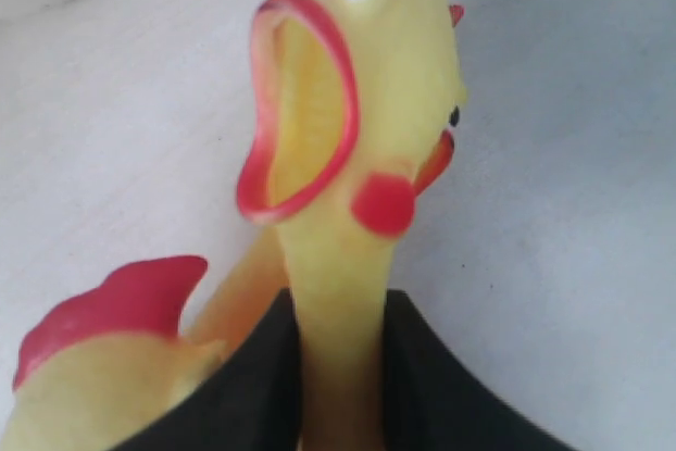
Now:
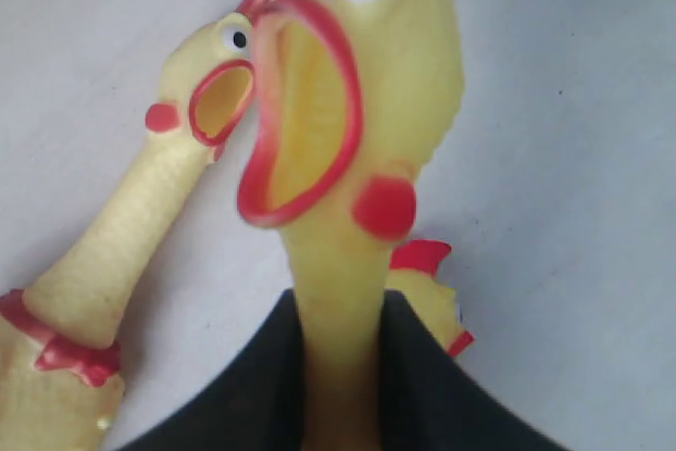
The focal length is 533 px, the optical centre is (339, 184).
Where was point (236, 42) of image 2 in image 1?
hidden
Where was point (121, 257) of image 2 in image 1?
hidden
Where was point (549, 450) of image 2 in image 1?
on the gripper
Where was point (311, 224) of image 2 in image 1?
moved
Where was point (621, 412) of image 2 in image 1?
out of view
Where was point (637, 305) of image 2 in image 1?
out of view
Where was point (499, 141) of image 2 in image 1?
out of view
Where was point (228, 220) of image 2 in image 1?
hidden
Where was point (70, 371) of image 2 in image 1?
out of view
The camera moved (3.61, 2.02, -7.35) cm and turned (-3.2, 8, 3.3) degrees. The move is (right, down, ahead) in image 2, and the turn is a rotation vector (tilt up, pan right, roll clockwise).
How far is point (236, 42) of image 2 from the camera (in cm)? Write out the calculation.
Same point in image 1: hidden, so can't triangulate
Depth by eye ≈ 20.6 cm
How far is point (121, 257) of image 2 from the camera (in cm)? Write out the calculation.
Same point in image 1: hidden, so can't triangulate
Depth by eye ≈ 21.2 cm
